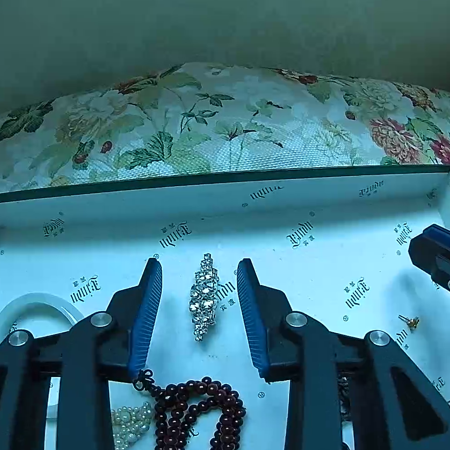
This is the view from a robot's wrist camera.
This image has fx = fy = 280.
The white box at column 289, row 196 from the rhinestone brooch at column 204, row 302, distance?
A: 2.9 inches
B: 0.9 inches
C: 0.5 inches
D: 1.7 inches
A
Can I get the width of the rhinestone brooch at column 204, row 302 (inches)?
0.5 inches
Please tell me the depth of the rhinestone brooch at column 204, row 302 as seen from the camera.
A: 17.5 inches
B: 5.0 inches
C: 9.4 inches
B
